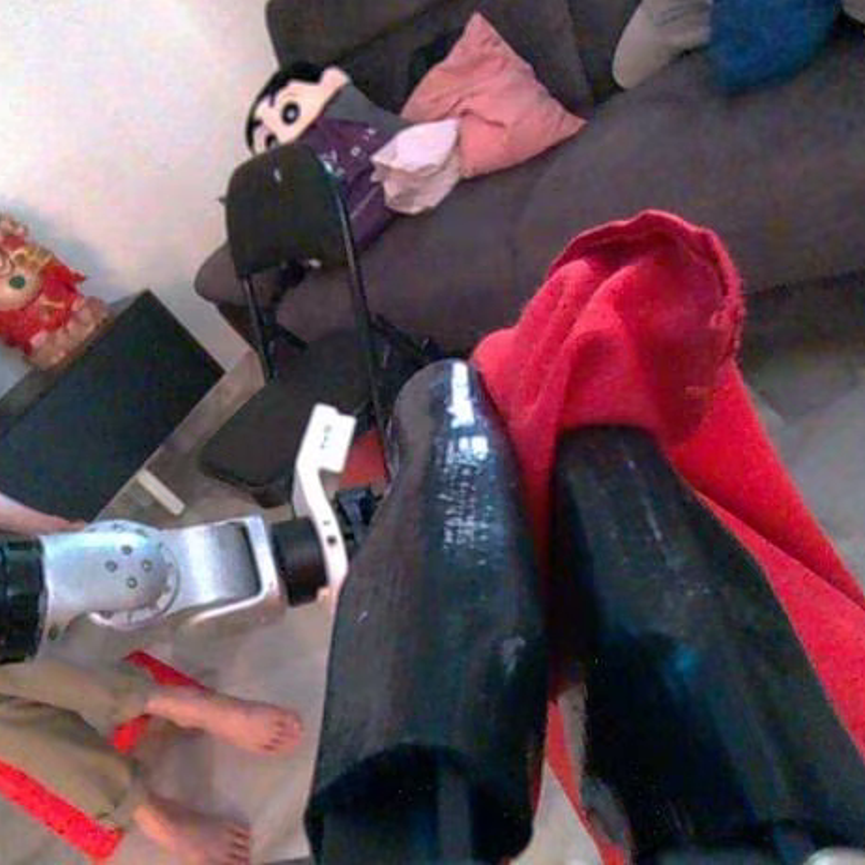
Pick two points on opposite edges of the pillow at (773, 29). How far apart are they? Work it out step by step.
Real size ~ 13.8 cm
Edge pixels: (712, 29), (830, 29)
Apparent size = 830 - 712 = 118 px
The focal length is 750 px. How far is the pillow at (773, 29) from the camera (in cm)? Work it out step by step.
Distance from the camera = focal length * real size / apparent size = 750 * 13.8 / 118 = 87.7 cm
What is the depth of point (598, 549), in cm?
6.1
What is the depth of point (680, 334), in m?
0.072
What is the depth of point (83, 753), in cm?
116.3
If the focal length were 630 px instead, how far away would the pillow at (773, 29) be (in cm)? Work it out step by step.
Distance from the camera = focal length * real size / apparent size = 630 * 13.8 / 118 = 73.7 cm
